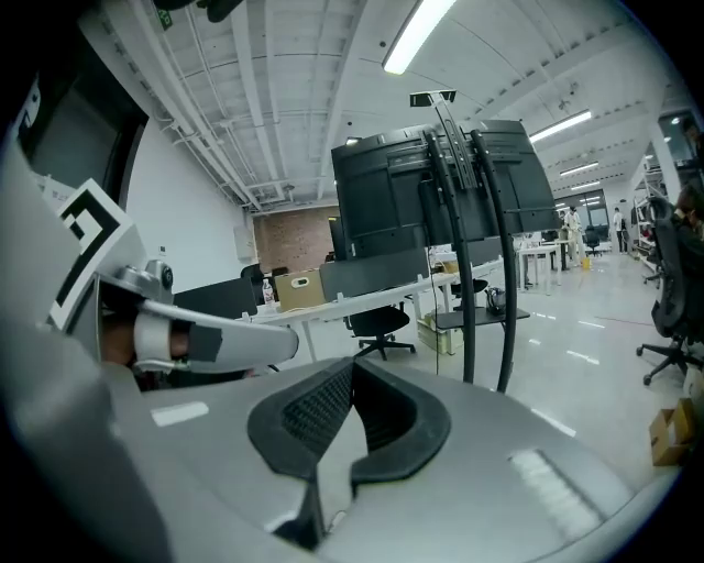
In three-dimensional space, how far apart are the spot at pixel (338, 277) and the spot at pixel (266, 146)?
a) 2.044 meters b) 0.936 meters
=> a
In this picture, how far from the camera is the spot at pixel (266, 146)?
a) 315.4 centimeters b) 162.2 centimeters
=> b
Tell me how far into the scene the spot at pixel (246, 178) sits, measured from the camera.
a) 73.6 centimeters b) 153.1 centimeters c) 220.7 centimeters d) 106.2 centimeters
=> c
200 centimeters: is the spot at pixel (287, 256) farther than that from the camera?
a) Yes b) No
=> a
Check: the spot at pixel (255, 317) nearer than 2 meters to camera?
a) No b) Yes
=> b
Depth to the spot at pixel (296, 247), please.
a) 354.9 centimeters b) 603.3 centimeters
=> a
